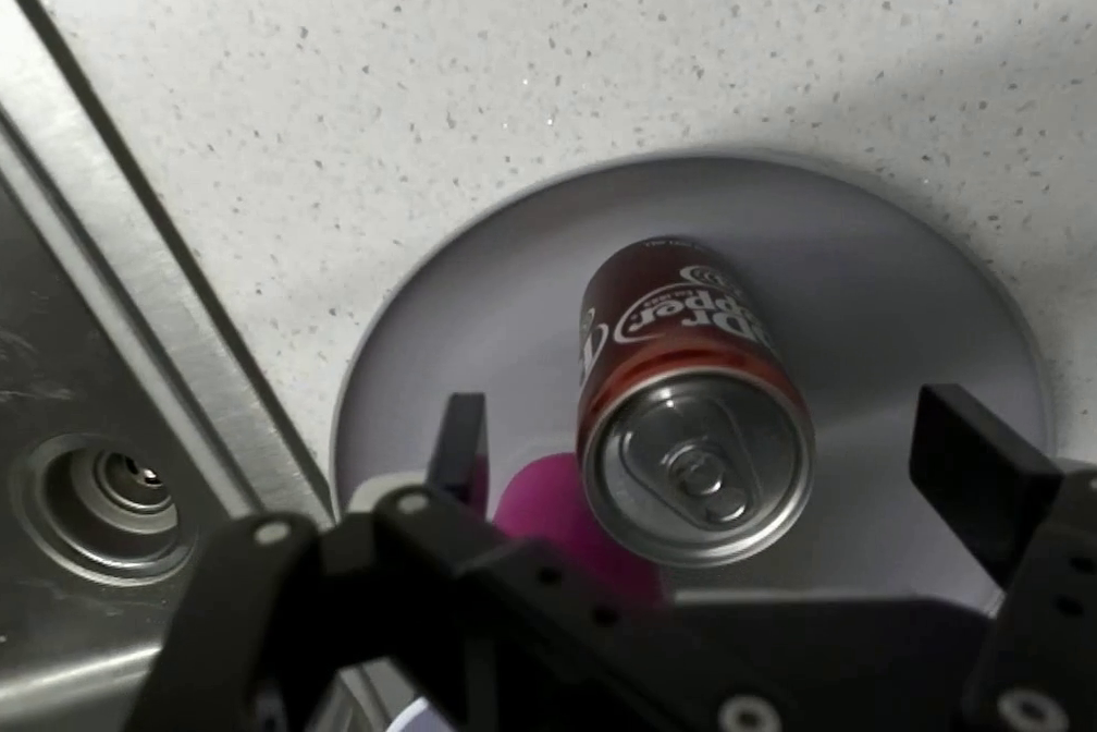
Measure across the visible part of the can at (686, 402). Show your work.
Actual size ≈ 5.3 cm
Edge pixels: (579, 402), (805, 402)
Size in the image = 805 - 579 = 226 px
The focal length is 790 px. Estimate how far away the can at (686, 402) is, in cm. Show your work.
Distance = focal length · actual size / size in the image = 790 · 5.3 / 226 = 18.5 cm
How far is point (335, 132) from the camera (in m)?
0.26
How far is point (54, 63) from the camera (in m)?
0.26
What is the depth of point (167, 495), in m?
0.55
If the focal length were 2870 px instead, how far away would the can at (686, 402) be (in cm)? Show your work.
Distance = focal length · actual size / size in the image = 2870 · 5.3 / 226 = 67.3 cm
